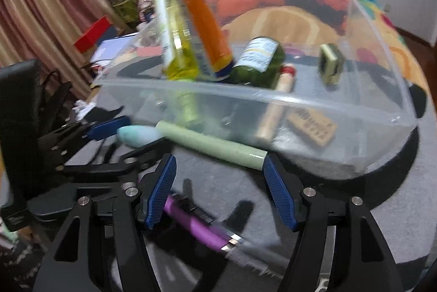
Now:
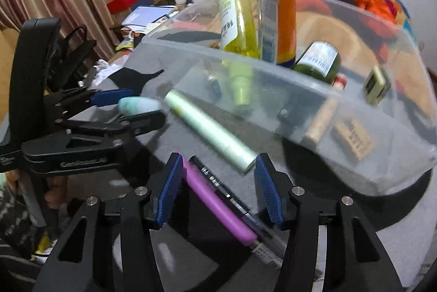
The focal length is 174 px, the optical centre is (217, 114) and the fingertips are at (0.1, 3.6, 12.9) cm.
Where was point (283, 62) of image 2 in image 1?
[220, 70]
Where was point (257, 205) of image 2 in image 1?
[223, 213]
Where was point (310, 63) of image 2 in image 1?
[246, 63]
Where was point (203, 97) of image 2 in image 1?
[160, 120]
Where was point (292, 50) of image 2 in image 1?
[225, 56]
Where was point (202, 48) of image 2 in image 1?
[143, 80]
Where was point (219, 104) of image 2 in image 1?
[175, 123]
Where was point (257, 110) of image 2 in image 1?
[209, 121]
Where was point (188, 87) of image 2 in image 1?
[148, 114]
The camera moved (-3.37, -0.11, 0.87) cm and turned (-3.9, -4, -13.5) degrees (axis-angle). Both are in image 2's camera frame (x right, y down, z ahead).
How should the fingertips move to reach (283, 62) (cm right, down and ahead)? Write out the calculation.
Match in image 1: (220, 70)
Lens distortion: too large to triangulate
Estimated depth ≈ 13.9 cm
Right of the camera ≈ 5.7 cm
Down from the camera ≈ -4.5 cm
From the fingertips = (right, down, depth) - fingertips = (5.7, -4.5, 13.9) - (0.1, 3.6, 12.9) = (5.6, -8.1, 1.0) cm
Between the fingers? no
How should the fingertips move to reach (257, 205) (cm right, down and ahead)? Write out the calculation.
Match in image 1: (223, 213)
Lens distortion: too large to triangulate
Estimated depth ≈ 11.6 cm
Right of the camera ≈ 3.0 cm
Down from the camera ≈ 6.9 cm
From the fingertips = (right, down, depth) - fingertips = (3.0, 6.9, 11.6) - (0.1, 3.6, 12.9) = (2.9, 3.3, -1.3) cm
Between the fingers? no
